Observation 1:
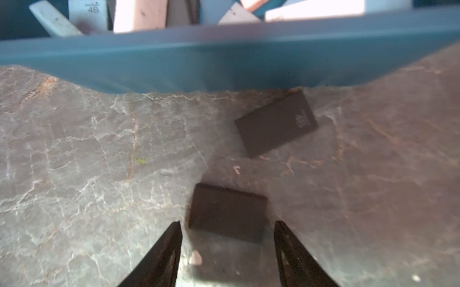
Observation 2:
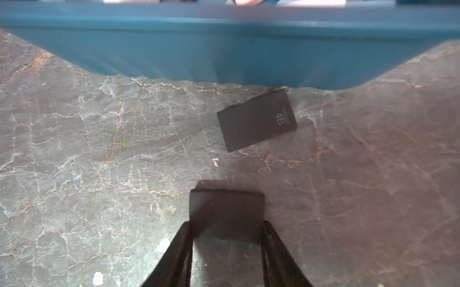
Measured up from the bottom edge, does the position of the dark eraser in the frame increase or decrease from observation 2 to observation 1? decrease
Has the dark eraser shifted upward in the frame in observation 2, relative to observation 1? yes
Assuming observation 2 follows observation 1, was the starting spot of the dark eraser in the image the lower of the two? yes
